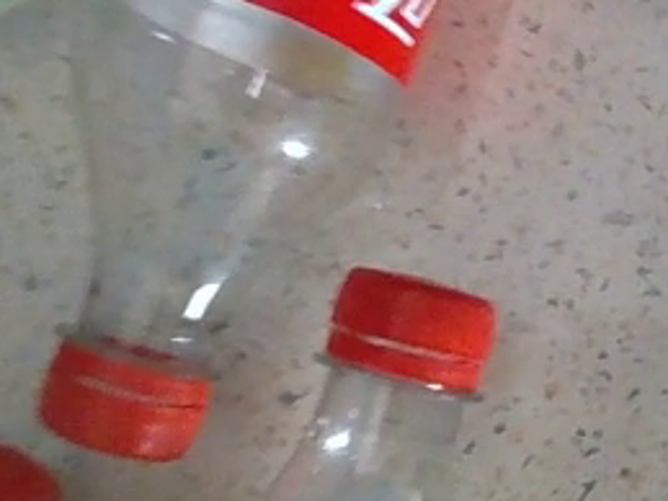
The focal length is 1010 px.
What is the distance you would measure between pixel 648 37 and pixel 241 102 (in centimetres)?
9.2

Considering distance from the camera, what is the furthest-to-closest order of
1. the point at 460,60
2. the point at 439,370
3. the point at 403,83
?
the point at 460,60, the point at 403,83, the point at 439,370

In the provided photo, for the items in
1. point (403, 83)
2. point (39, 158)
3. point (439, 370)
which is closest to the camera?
point (439, 370)

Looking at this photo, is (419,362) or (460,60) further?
(460,60)

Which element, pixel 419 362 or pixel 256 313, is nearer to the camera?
pixel 419 362

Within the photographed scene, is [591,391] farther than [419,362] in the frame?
Yes

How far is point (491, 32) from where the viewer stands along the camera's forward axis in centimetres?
22.5

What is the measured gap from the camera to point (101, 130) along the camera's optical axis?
0.643 feet

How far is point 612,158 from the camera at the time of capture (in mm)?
214

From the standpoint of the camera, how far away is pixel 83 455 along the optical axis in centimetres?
24.0

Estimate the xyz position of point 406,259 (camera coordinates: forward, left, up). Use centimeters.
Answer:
(22.5, -1.6, -0.2)

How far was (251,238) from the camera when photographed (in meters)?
0.205

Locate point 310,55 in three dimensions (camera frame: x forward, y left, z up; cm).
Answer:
(18.1, 0.4, 3.4)

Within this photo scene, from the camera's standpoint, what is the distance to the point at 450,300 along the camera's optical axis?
0.178m

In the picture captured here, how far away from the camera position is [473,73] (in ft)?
0.738

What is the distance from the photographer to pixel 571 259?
0.214 metres

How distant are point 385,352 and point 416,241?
0.052 meters

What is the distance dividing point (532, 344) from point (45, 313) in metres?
0.113

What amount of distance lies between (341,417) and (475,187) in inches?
2.27

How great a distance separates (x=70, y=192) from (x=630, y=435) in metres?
0.140

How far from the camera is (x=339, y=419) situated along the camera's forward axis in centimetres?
21.7

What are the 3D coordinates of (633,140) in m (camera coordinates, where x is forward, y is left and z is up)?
(0.213, -0.065, 0.024)
